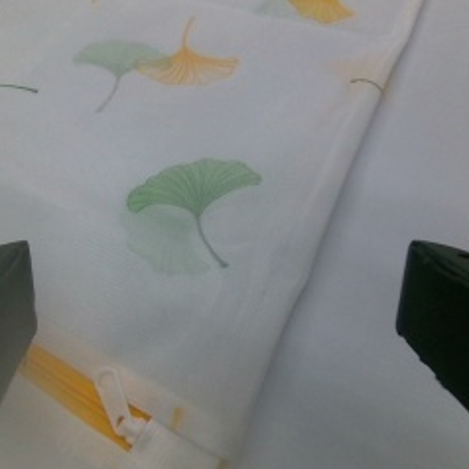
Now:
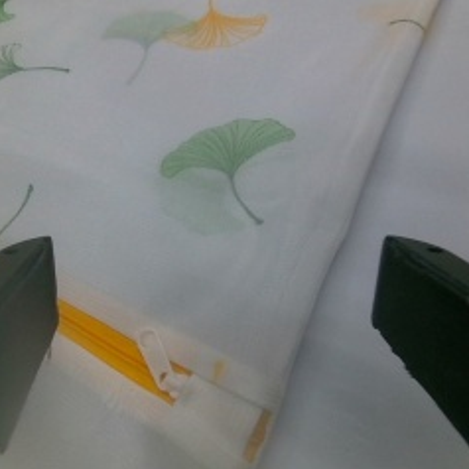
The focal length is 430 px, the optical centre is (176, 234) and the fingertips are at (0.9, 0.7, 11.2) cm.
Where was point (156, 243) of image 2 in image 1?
[120, 279]
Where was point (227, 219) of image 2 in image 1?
[192, 260]
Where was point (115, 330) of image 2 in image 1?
[73, 368]
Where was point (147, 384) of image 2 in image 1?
[103, 428]
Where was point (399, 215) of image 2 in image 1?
[358, 267]
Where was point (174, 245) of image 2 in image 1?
[138, 283]
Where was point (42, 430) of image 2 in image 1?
out of view
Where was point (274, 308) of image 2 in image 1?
[235, 356]
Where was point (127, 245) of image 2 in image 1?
[89, 279]
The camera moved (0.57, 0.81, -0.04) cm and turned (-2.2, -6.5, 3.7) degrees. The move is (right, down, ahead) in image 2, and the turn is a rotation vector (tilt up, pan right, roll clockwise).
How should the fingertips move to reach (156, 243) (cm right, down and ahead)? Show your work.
Same point in image 1: (120, 279)
Lens distortion: small
Without the rotation = (120, 279) rotated by (2.2, 6.5, -3.7) degrees = (172, 264)
Shift in y = 264 - 243 = 21 px
Pixels from centre = 264 - 234 = 30 px
Depth = (focal length · move down - pixels from centre · move ahead) / shift = (430 · 0.81 - 30 · (-0.04)) / 21 = (348.3 - (-1.2)) / 21 = 349.5 / 21 = 16.6 cm
Right of the camera = (x - centre x) · depth / focal length = (156 - 176) · 16.6 / 430 = -0.8 cm
Down from the camera = (y - centre y) · depth / focal length = (243 - 234) · 16.6 / 430 = 0.3 cm
Offset = (right, down, depth) - fingertips = (-0.8, 0.3, 16.6) - (0.9, 0.7, 11.2) = (-1.7, -0.4, 5.4) cm
Between the fingers? no
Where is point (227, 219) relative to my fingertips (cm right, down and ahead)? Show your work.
Same point in image 1: (192, 260)
Lens distortion: small
Without the rotation = (192, 260) rotated by (2.2, 6.5, -3.7) degrees = (242, 241)
Shift in y = 241 - 219 = 22 px
Pixels from centre = 241 - 234 = 7 px
Depth = (focal length · move down - pixels from centre · move ahead) / shift = (430 · 0.81 - 7 · (-0.04)) / 22 = (348.3 - (-0.28)) / 22 = 348.58 / 22 = 15.8 cm
Right of the camera = (x - centre x) · depth / focal length = (227 - 176) · 15.8 / 430 = 1.9 cm
Down from the camera = (y - centre y) · depth / focal length = (219 - 234) · 15.8 / 430 = -0.6 cm
Offset = (right, down, depth) - fingertips = (1.9, -0.6, 15.8) - (0.9, 0.7, 11.2) = (1.0, -1.3, 4.6) cm
Between the fingers? no
